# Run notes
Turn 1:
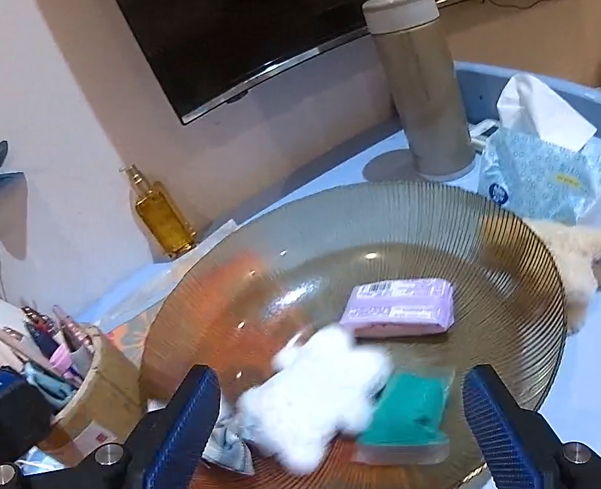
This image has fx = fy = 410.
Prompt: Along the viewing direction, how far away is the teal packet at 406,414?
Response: About 20.6 centimeters.

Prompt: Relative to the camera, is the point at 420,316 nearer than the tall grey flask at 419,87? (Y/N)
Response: Y.

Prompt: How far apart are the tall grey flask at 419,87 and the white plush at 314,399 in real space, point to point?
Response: About 29.6 centimeters.

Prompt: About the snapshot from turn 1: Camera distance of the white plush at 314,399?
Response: About 23.9 centimeters.

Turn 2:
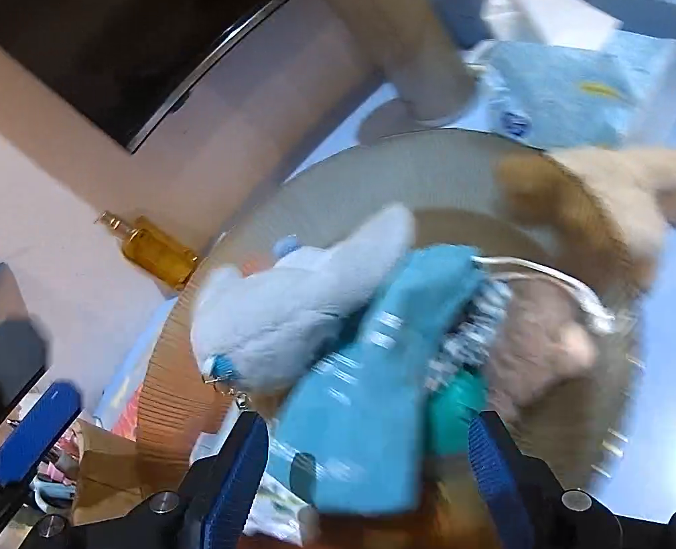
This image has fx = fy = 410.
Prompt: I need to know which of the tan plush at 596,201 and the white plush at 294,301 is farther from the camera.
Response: The white plush.

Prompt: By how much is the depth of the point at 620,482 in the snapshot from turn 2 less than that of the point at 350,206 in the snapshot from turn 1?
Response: 23.0 centimeters.

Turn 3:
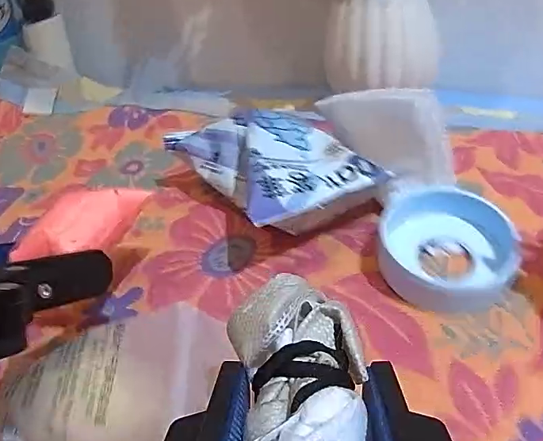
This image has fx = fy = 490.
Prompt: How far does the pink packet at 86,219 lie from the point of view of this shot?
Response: About 20.6 centimeters.

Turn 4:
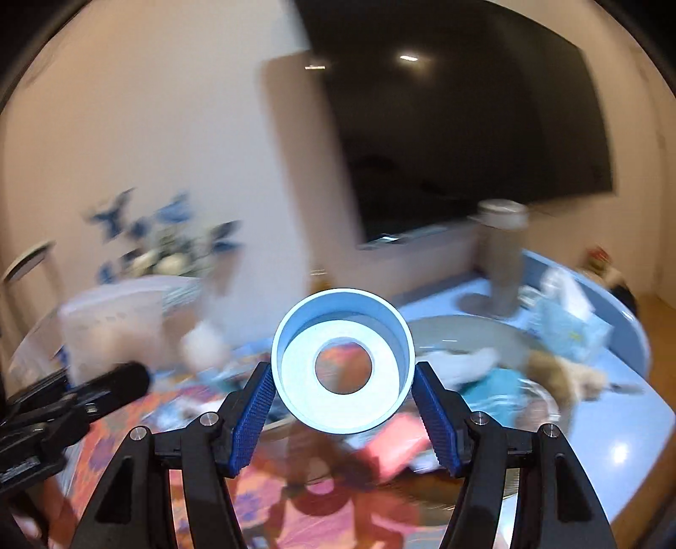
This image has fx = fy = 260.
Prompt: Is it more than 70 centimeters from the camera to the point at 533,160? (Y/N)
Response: N.

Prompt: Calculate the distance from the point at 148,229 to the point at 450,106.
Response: About 60.8 centimeters.

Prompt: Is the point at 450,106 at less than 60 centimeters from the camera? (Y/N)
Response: Y.

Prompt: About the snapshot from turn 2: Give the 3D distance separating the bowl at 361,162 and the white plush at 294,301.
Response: About 14.1 centimeters.

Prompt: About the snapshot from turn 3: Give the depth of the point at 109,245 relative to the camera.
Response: About 21.1 centimeters.

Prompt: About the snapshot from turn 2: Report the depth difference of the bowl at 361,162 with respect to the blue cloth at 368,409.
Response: About 12.8 centimeters.

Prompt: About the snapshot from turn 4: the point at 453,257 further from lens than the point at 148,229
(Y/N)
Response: Y.

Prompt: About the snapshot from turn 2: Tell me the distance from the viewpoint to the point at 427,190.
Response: About 27.5 centimeters.

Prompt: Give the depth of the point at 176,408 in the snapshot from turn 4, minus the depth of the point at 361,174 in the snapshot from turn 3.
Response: 9.5 centimeters.

